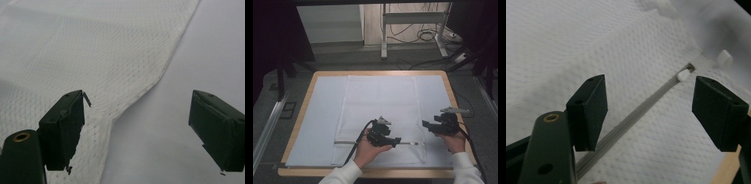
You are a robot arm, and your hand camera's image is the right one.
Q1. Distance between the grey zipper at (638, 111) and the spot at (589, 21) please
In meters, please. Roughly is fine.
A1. approx. 0.11 m

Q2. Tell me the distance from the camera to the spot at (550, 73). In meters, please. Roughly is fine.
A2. approx. 0.15 m

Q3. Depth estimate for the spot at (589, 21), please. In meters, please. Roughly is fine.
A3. approx. 0.19 m

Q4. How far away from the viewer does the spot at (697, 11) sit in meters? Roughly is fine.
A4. approx. 0.25 m

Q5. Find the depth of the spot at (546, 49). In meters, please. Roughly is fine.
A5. approx. 0.16 m

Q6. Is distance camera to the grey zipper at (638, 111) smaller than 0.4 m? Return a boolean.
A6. true

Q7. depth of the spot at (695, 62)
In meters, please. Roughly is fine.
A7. approx. 0.20 m

